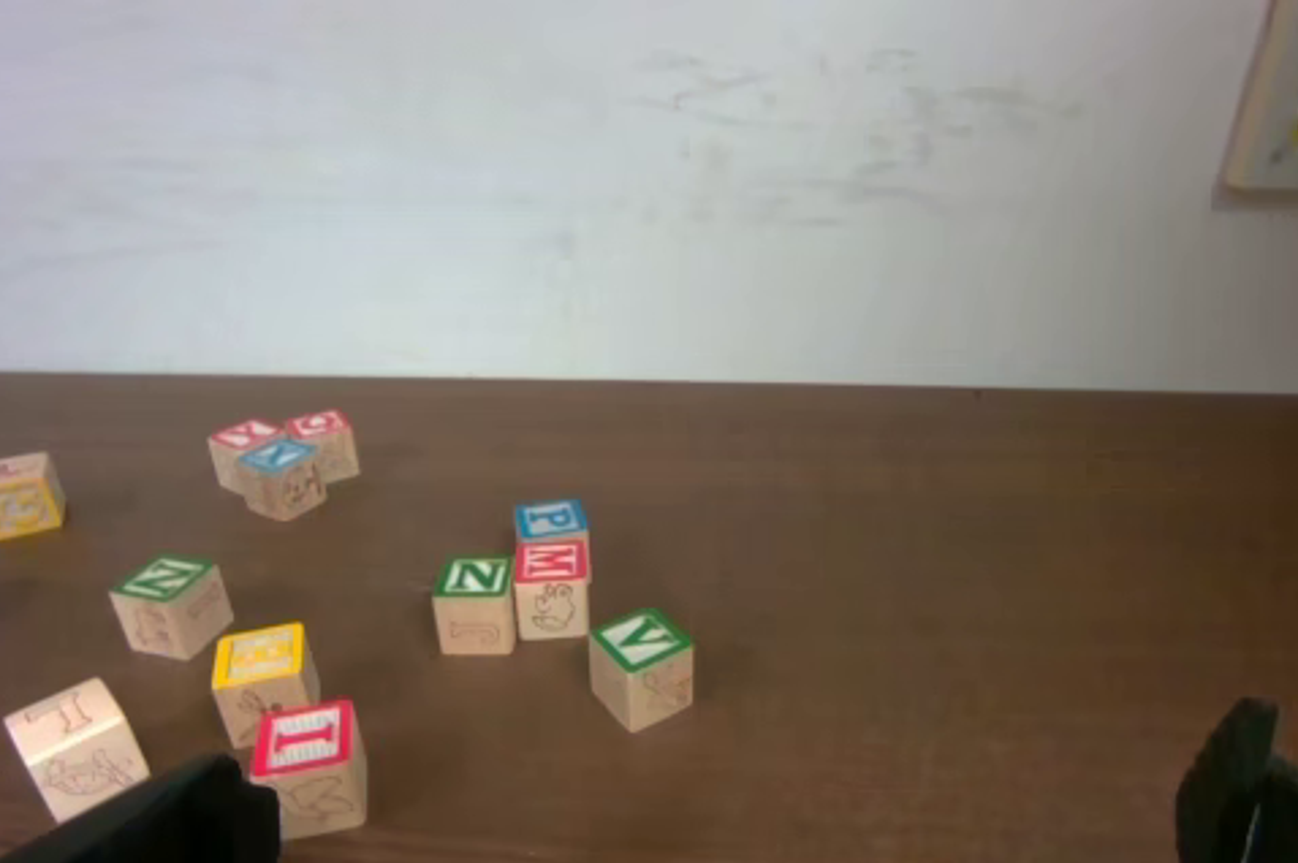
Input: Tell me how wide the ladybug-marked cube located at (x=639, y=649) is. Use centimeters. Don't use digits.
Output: four centimetres
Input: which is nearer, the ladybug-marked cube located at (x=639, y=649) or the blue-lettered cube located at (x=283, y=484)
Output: the ladybug-marked cube
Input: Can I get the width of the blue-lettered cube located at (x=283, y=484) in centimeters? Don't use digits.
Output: four centimetres
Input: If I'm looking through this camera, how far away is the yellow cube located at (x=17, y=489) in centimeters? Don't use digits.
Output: forty-four centimetres
